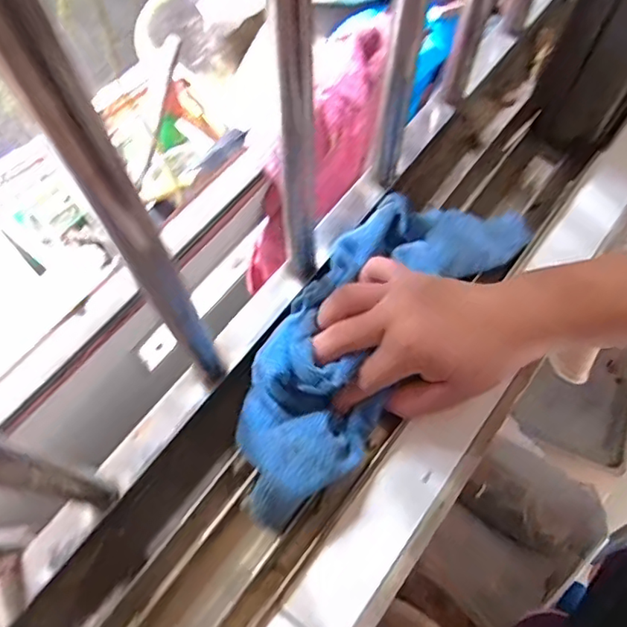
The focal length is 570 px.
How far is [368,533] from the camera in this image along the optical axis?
0.36m

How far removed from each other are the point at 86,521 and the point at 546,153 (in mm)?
467

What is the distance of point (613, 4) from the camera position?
38.3 cm

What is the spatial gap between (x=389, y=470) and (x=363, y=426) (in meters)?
0.04

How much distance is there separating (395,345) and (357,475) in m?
0.10

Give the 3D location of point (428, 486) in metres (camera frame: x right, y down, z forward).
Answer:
(0.075, 0.113, 0.372)

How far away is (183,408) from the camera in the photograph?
0.39 metres

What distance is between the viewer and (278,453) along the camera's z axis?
0.36m

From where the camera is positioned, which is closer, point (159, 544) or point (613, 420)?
point (159, 544)

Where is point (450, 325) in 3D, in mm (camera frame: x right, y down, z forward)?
(85, 8, 352)

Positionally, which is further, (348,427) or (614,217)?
(614,217)

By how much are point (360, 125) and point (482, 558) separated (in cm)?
73.2

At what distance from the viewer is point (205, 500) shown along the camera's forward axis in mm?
391

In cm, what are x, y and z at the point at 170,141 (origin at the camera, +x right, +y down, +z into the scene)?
(-21.9, -26.2, 86.8)

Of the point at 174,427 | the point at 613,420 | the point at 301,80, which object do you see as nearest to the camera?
the point at 301,80

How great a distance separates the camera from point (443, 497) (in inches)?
14.53

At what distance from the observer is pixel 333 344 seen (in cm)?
36.5

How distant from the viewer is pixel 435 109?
493 millimetres

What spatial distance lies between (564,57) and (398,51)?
0.18m

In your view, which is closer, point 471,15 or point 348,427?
point 348,427

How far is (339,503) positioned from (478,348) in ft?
0.45

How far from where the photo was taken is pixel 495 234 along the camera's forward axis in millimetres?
437

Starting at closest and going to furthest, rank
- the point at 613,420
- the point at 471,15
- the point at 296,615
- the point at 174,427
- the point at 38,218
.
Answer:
the point at 296,615 → the point at 174,427 → the point at 471,15 → the point at 38,218 → the point at 613,420
